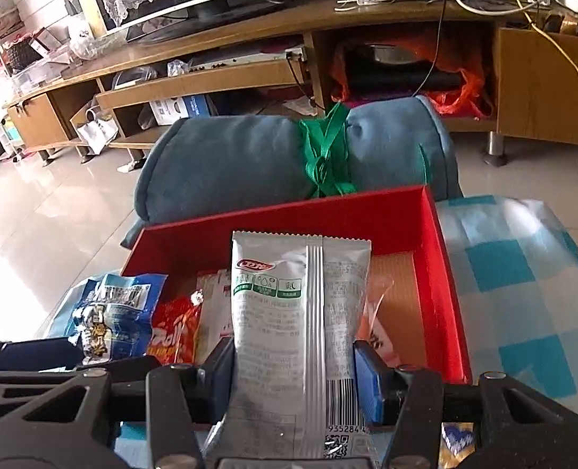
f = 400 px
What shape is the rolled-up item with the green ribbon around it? It is a long, rounded roll, roughly like a cylinder.
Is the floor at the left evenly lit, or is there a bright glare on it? There is a bright glare reflecting off the shiny floor at the left.
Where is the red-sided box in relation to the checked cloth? The red-sided box is sitting on the checked cloth.
What is the depth separation between the spot at (300, 312) and the blue-and-white checked cloth at (528, 301), the farther of the two (m)? Answer in JSON. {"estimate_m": 0.141}
